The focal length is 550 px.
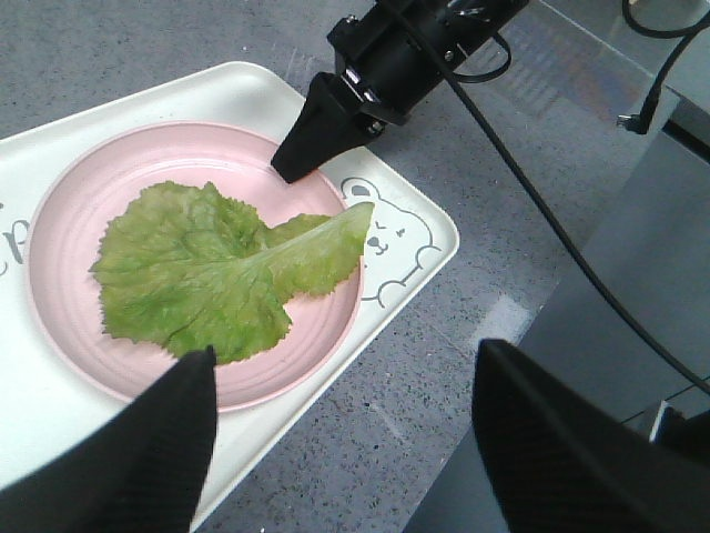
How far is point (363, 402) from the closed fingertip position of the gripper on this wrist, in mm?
239

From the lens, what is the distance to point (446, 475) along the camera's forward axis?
339mm

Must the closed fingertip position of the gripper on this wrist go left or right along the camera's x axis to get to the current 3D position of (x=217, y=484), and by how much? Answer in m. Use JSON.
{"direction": "left", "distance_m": 0.065}

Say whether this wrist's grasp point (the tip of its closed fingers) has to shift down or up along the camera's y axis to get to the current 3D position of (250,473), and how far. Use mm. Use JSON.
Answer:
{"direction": "down", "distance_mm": 95}

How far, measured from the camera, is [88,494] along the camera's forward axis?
6.6 centimetres

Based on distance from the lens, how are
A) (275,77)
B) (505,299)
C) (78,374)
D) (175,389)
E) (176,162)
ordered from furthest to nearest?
(275,77) > (505,299) > (176,162) > (78,374) > (175,389)

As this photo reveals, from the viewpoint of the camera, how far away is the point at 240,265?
0.341m

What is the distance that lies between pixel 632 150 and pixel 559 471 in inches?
27.03

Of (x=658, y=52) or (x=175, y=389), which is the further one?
(x=658, y=52)

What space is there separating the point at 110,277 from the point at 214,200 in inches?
3.13

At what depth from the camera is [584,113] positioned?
68.6cm

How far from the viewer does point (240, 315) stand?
0.331 meters

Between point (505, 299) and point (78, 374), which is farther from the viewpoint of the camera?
point (505, 299)

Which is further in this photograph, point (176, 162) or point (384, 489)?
point (176, 162)

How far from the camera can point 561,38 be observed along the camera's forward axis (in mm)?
811

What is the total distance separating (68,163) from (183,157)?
7.9cm

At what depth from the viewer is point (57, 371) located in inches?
11.74

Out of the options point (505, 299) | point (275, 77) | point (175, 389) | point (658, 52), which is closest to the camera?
point (175, 389)

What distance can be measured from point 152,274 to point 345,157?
212 millimetres

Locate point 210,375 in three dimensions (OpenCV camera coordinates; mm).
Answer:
(-27, 27, 112)

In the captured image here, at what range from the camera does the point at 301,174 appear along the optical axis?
1.333 feet

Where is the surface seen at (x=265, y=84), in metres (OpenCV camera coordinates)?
(-0.070, -0.146, 0.506)

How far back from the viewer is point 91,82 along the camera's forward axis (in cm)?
44.7

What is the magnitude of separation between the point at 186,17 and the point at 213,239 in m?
0.309

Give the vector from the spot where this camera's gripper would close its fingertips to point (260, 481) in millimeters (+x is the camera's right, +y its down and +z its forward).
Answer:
(-45, 99, 179)

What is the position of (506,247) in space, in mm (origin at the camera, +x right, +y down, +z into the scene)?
(145, 3, 483)

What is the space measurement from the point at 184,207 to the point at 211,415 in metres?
0.258
